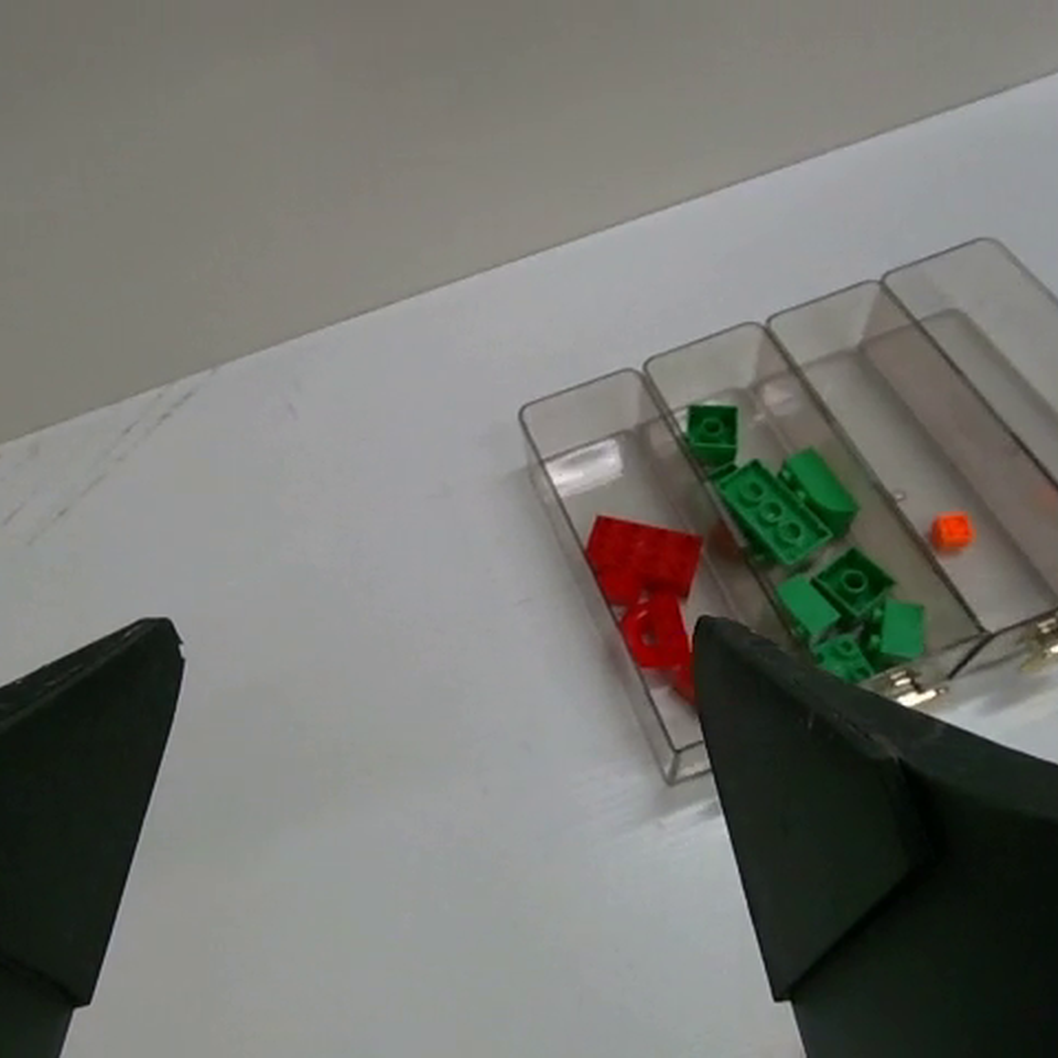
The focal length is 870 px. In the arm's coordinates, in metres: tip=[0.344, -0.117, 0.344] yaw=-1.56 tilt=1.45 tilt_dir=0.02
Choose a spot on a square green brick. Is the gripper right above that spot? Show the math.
Square green brick: pixel (812, 611)
Spot straight below the gripper: (553, 925)
Gap right in the image ~ 0.148 m
Gap up in the image ~ 0.142 m
Image right, in the arm's axes = (cos(yaw), sin(yaw)) = (cos(-1.56), sin(-1.56)) = (0.011, -1.000)
Image up, in the arm's axes = (-sin(yaw), cos(yaw)) = (1.000, 0.011)
Move = gap right * image right + gap up * image up = 0.148 * (0.011, -1.000) + 0.142 * (1.000, 0.011) = (0.144, -0.146) m
Goal = tip + move = (0.344, -0.117) + (0.144, -0.146) = (0.488, -0.263) m
Distance to move = sqrt(0.144**2 + (-0.146)**2) = 0.205 m
Lined up (within 0.02 m)? 0.205 >= 0.02, so no
